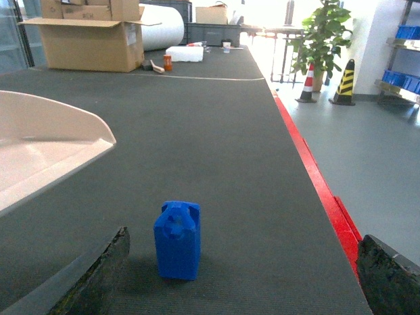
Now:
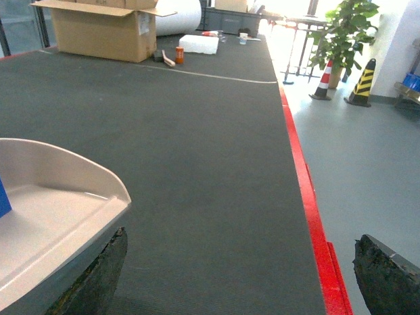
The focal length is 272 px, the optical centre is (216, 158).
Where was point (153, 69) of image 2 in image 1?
[143, 76]
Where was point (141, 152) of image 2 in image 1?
[141, 140]
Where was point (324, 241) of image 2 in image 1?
[332, 197]
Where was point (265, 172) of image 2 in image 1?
[265, 147]
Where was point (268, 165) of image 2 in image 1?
[267, 142]
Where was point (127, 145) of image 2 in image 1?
[127, 136]
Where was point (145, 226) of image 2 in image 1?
[155, 196]
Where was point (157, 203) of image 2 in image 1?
[165, 178]
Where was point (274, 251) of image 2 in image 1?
[285, 206]
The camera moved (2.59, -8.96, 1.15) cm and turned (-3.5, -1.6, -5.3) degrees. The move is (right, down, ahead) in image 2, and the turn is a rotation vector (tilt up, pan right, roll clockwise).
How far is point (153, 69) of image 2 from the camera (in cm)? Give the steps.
Same point in image 1: (143, 76)
Lens distortion: small
Corrected for the turn = (143, 76) rotated by (3.5, 1.6, 5.3) degrees = (158, 52)
Parallax in y = 52 - 69 = -17 px
Pixels from centre = 52 - 158 = -106 px
Depth = (focal length × move down - pixels from centre × move ahead) / parallax = (272 × (-8.96) - (-106) × 1.15) / (-17) = (-2437.12 - (-121.9)) / (-17) = -2315.22 / (-17) = 136.2 cm
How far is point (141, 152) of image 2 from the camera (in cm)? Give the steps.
Same point in image 1: (141, 140)
Lens distortion: small
Corrected for the turn = (141, 140) rotated by (3.5, 1.6, 5.3) degrees = (151, 117)
Parallax in y = 117 - 152 = -35 px
Pixels from centre = 117 - 158 = -41 px
Depth = (focal length × move down - pixels from centre × move ahead) / parallax = (272 × (-8.96) - (-41) × 1.15) / (-35) = (-2437.12 - (-47.15)) / (-35) = -2389.97 / (-35) = 68.3 cm
